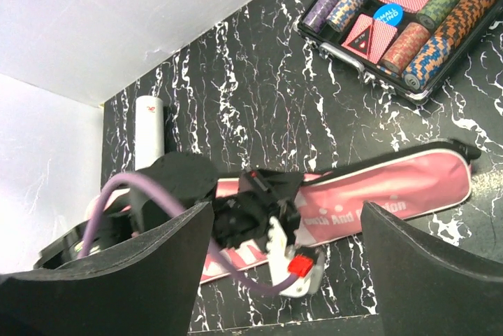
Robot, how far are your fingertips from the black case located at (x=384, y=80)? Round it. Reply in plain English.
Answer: The distance separating the black case from the fingertips is 38 cm.
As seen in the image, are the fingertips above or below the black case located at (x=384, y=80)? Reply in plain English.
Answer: In the image, the fingertips are below the black case located at (x=384, y=80).
